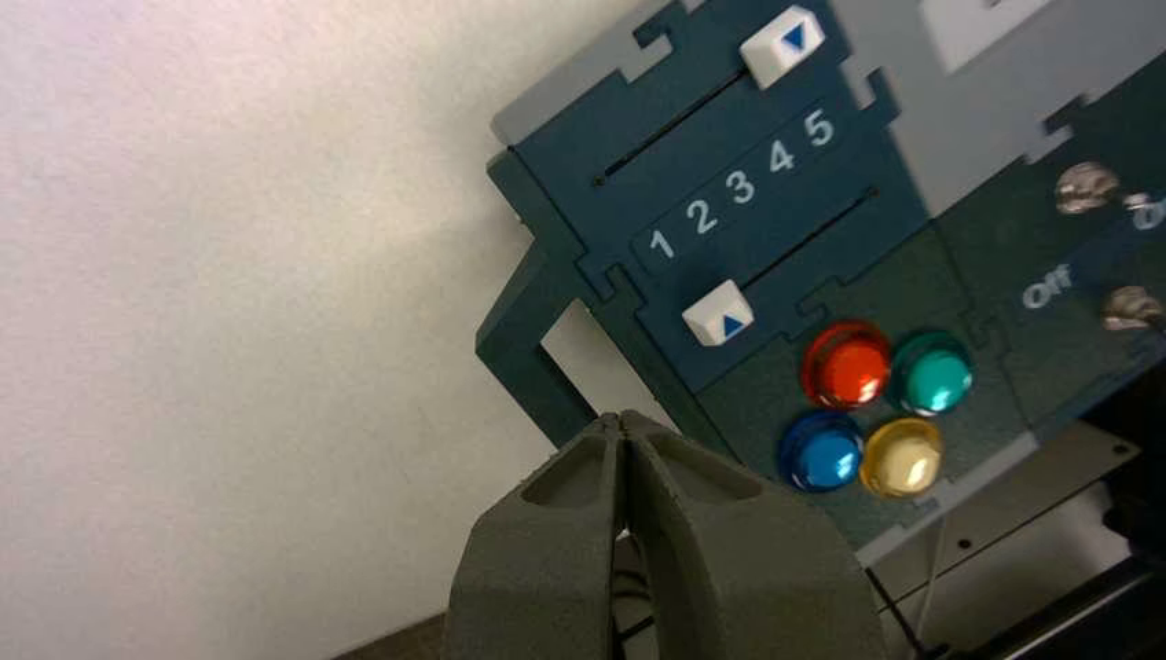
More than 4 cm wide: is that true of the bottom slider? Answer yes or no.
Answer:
No
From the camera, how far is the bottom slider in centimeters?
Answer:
18.2 cm
